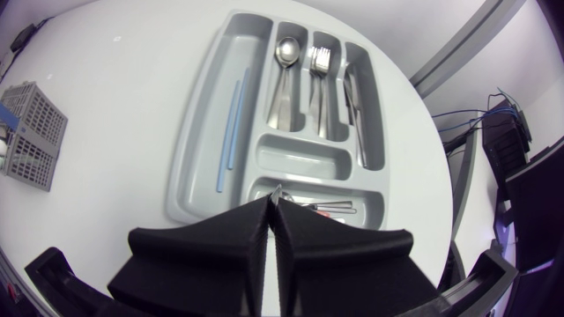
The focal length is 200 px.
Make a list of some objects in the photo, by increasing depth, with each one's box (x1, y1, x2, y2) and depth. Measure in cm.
gray cutlery tray: [167, 11, 390, 230]; 26.3 cm
silver spoon: [280, 191, 352, 210]; 26.6 cm
silver fork: [309, 47, 321, 133]; 31.8 cm
silver spoon: [267, 37, 301, 131]; 33.7 cm
silver fork: [315, 48, 330, 138]; 34.7 cm

